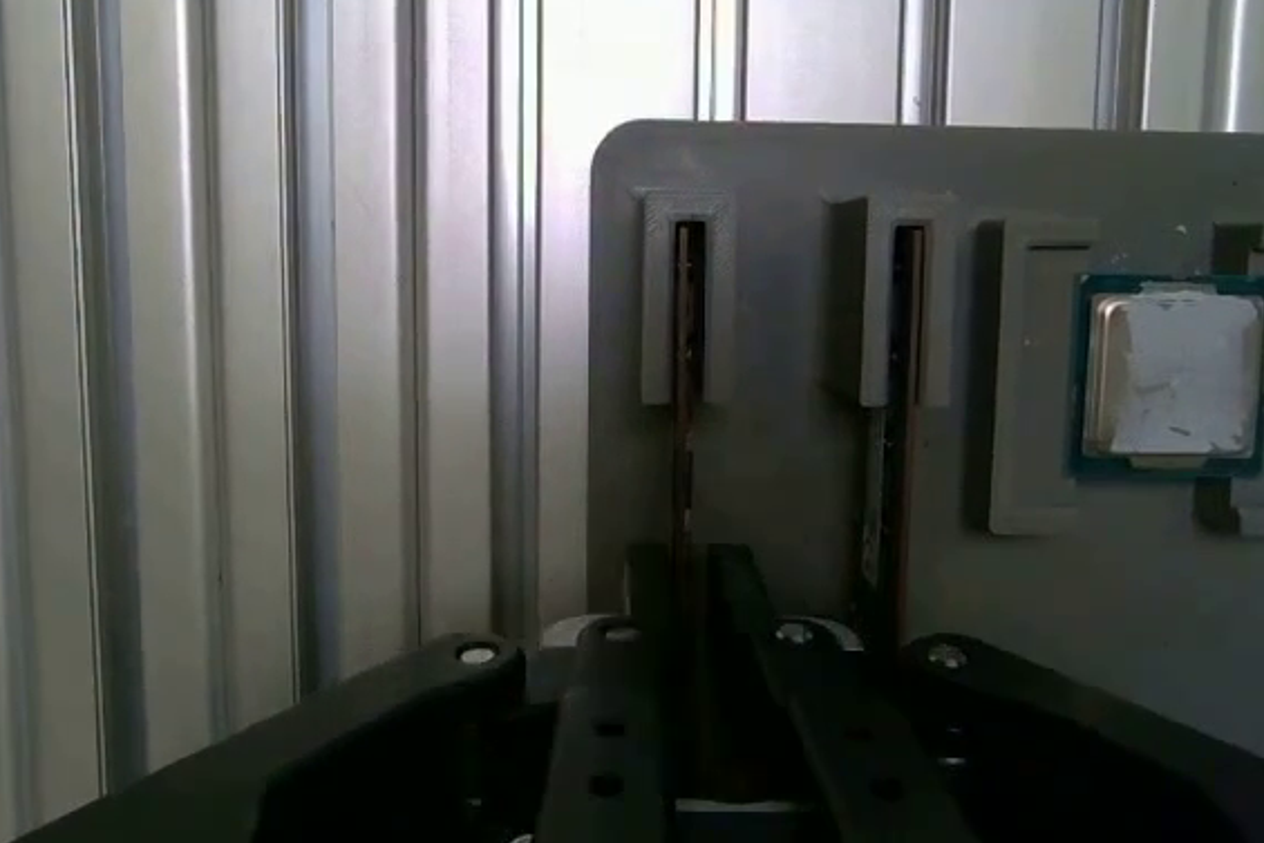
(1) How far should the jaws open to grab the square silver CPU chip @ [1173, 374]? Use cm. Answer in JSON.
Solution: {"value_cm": 3.2}
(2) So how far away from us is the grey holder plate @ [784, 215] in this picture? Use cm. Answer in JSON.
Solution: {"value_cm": 16.1}
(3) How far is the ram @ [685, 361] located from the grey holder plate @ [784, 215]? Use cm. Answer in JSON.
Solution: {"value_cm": 3.3}
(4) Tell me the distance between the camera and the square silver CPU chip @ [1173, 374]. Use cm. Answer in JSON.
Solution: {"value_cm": 15.5}
